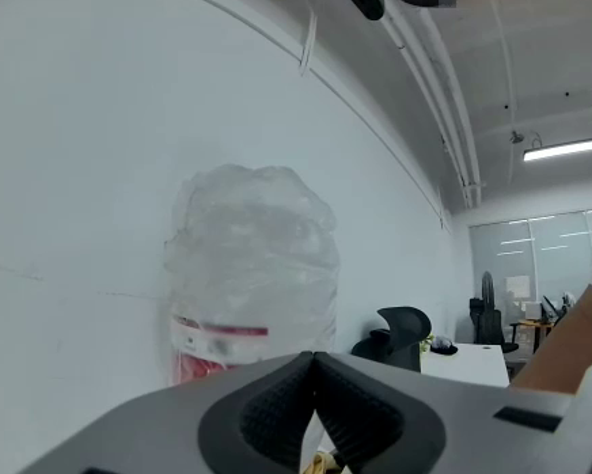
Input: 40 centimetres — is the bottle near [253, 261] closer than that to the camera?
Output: Yes.
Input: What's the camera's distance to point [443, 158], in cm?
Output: 248.3 centimetres.
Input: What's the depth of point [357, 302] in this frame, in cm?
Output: 76.0 centimetres.
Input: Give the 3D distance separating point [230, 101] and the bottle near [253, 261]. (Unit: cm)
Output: 51.6 centimetres.
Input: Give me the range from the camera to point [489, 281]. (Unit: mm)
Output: 2228 millimetres.
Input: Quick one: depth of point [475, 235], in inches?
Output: 116.8 inches.
